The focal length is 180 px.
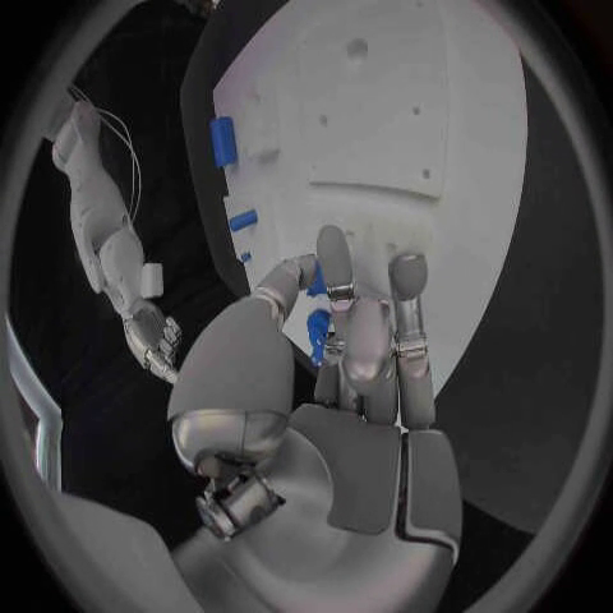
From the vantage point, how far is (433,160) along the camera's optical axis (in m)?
0.07

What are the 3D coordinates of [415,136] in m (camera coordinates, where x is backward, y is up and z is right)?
(-0.071, 0.082, 0.063)

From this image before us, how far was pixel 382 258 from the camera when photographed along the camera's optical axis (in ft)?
0.41

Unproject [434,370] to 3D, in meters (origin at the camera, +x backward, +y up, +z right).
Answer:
(-0.131, -0.046, 0.115)

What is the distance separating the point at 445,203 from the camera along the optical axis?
8.1cm

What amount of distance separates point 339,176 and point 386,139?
43 mm

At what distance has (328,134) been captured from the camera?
107 millimetres

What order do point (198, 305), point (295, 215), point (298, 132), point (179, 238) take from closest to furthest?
point (298, 132) → point (295, 215) → point (179, 238) → point (198, 305)

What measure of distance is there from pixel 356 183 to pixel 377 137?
0.03 metres

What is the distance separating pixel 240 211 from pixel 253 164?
6.7 cm

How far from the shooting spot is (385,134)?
83 mm

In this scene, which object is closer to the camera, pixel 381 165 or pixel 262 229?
pixel 381 165

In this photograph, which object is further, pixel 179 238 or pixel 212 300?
pixel 212 300

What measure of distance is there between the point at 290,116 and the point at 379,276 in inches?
5.68

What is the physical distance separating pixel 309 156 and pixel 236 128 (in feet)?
0.49

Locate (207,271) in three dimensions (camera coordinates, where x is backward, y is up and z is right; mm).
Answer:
(-1006, 192, -661)

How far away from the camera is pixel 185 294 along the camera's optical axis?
0.92m

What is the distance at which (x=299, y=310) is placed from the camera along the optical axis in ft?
0.86

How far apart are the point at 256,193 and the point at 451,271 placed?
22.0 cm

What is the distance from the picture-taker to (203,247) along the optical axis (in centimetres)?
91.5

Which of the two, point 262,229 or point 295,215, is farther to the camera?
point 262,229

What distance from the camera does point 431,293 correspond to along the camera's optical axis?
111 millimetres

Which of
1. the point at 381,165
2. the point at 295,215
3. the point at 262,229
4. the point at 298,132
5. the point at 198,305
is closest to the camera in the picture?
the point at 381,165
